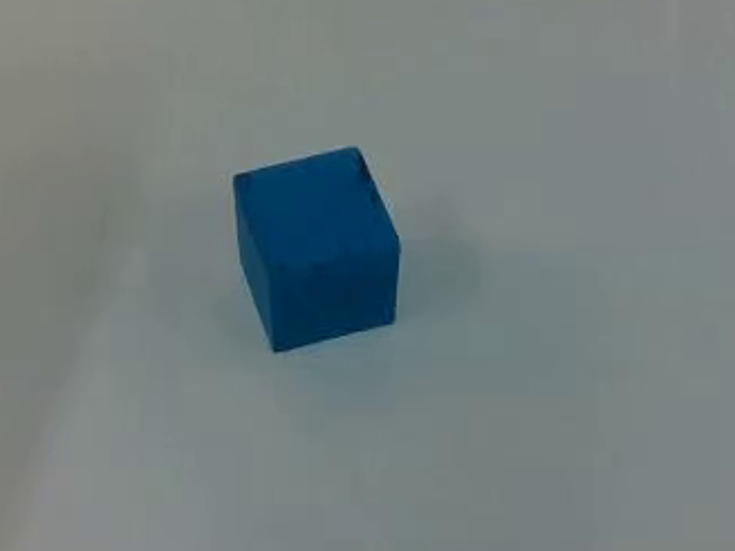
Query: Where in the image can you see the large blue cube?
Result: (319, 247)
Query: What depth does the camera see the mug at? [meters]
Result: I can't find the mug in this picture.
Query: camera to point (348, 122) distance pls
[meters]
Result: Roughly 0.594 m.
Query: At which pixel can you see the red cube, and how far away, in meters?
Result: No red cube in view, so I can't say.
